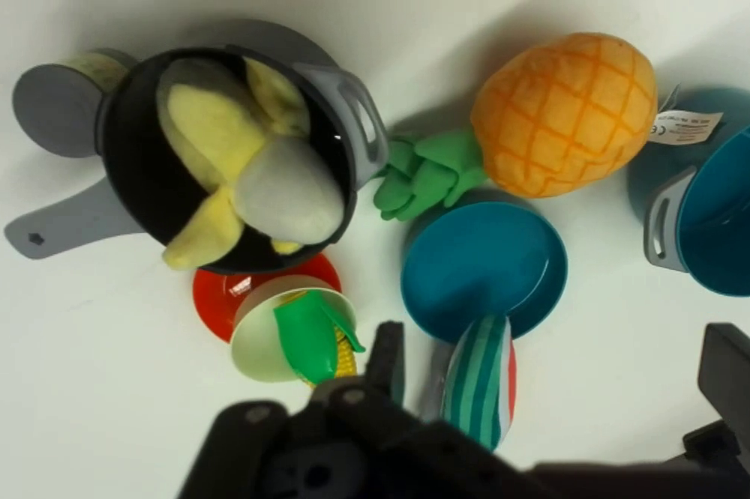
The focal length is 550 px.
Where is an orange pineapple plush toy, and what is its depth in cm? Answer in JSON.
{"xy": [569, 117], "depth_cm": 26.7}
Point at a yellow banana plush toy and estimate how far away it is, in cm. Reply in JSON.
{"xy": [216, 134], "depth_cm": 25.5}
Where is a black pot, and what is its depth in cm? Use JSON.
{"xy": [134, 180], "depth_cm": 26.8}
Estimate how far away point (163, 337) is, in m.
0.39
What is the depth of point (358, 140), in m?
0.26
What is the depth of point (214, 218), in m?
0.27
